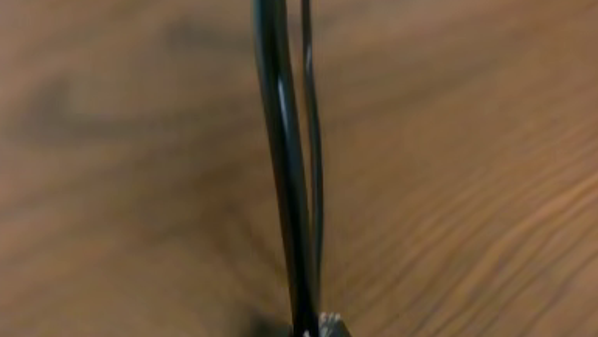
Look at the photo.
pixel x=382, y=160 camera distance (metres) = 0.23
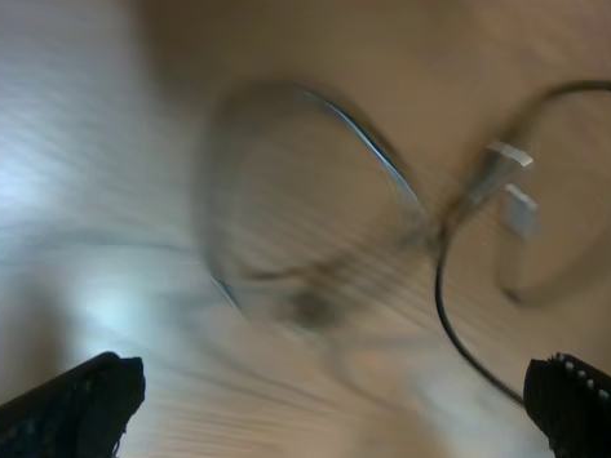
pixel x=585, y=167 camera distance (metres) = 0.29
